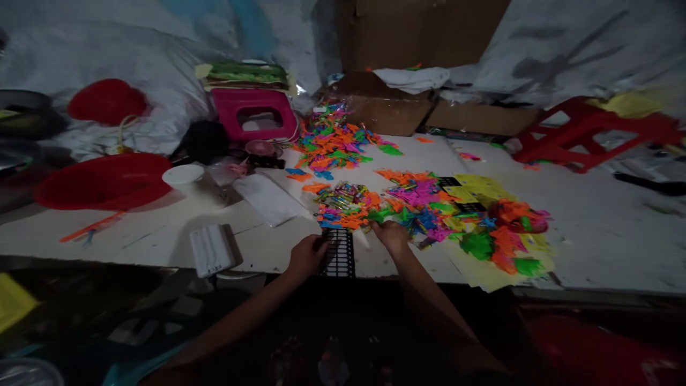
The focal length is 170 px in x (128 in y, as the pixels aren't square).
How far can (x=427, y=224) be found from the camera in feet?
1.55

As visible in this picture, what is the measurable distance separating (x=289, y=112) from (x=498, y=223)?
0.88m

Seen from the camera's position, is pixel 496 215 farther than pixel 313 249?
Yes

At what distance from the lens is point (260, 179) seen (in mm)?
584

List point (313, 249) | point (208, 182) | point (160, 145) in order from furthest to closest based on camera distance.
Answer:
point (160, 145) → point (208, 182) → point (313, 249)

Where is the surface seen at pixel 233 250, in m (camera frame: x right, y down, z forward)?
(-0.253, 0.189, 0.423)

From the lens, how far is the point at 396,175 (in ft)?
2.08

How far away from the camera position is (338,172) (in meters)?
0.65

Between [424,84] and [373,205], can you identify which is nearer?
[373,205]

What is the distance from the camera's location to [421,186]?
567mm

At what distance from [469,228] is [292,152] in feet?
2.36

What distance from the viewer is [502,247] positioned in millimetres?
445

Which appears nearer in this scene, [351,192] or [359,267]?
[359,267]

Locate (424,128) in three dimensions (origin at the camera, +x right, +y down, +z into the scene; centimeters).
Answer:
(46.1, -44.7, 87.9)

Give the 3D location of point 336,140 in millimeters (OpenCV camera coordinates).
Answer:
(3, -286, 699)

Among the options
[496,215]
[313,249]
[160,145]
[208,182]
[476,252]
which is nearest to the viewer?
[313,249]

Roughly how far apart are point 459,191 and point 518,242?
0.804 feet

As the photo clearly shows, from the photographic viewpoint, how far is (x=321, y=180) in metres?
0.62

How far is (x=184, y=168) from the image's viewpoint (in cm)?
39.1

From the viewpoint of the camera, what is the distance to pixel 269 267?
15.82 inches

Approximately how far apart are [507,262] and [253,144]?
3.011 feet

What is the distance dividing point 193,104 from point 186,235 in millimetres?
620

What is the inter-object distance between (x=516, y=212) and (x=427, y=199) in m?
0.24
